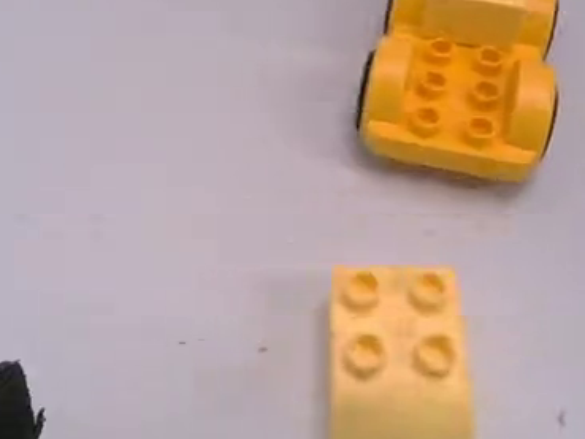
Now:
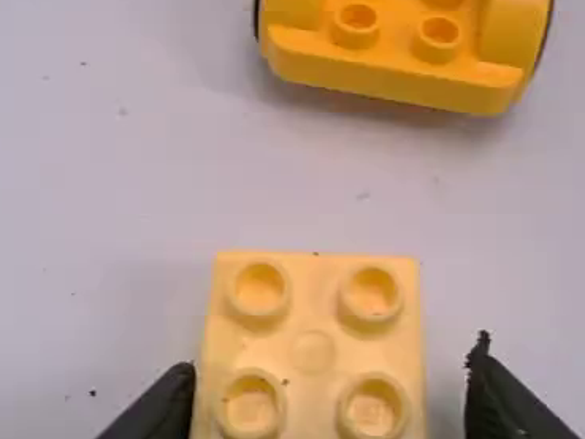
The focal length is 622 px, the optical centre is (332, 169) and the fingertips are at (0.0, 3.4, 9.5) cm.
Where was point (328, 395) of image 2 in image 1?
[409, 347]
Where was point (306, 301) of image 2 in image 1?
[390, 294]
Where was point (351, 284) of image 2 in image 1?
[417, 284]
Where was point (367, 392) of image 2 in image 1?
[431, 344]
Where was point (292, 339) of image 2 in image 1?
[383, 316]
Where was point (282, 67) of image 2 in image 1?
[376, 149]
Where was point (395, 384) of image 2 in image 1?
[448, 339]
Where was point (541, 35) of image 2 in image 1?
[548, 129]
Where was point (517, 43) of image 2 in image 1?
[532, 134]
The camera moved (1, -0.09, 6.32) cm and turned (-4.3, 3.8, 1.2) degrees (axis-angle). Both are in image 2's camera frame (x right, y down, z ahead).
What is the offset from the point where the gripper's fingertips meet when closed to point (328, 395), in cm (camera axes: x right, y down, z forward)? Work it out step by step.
Same point in image 1: (409, 347)
Lens distortion: small
With the camera's turn undone = (409, 347) rotated by (4.3, -3.8, -1.2) degrees = (369, 295)
Shift in y = 295 - 395 = -100 px
Pixels from centre = 295 - 169 = 126 px
Depth = (focal length · move down - pixels from centre · move ahead) / shift = (622 · (-0.09) - 126 · 6.32) / (-100) = (-55.98 - 796.32) / (-100) = -852.3 / (-100) = 8.5 cm
Right of the camera = (x - centre x) · depth / focal length = (328 - 332) · 8.5 / 622 = -0.1 cm
Down from the camera = (y - centre y) · depth / focal length = (395 - 169) · 8.5 / 622 = 3.1 cm
Offset = (right, down, depth) - fingertips = (-0.1, 3.1, 8.5) - (0.0, 3.4, 9.5) = (-0.1, -0.3, -1.0) cm
Between the fingers? yes
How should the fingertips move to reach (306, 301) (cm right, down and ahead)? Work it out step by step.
Same point in image 1: (390, 294)
Lens distortion: small
With the camera's turn undone = (390, 294) rotated by (4.3, -3.8, -1.2) degrees = (350, 245)
Shift in y = 245 - 301 = -56 px
Pixels from centre = 245 - 169 = 76 px
Depth = (focal length · move down - pixels from centre · move ahead) / shift = (622 · (-0.09) - 76 · 6.32) / (-56) = (-55.98 - 480.32) / (-56) = -536.3 / (-56) = 9.6 cm
Right of the camera = (x - centre x) · depth / focal length = (306 - 332) · 9.6 / 622 = -0.4 cm
Down from the camera = (y - centre y) · depth / focal length = (301 - 169) · 9.6 / 622 = 2.0 cm
Offset = (right, down, depth) - fingertips = (-0.4, 2.0, 9.6) - (0.0, 3.4, 9.5) = (-0.4, -1.4, 0.1) cm
Between the fingers? maybe
